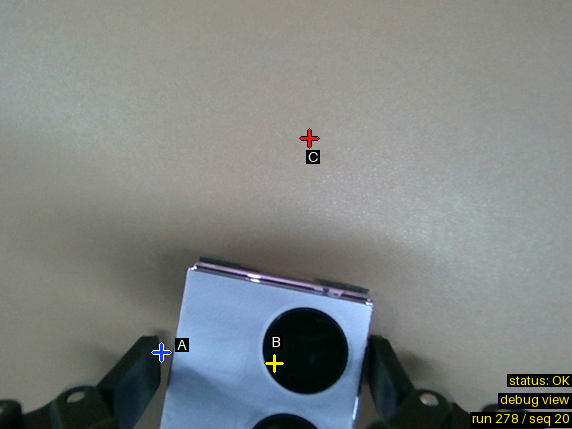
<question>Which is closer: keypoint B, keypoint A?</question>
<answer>keypoint B</answer>
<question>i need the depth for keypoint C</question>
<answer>~154 mm</answer>
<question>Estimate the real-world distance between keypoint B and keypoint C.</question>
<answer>~92 mm</answer>
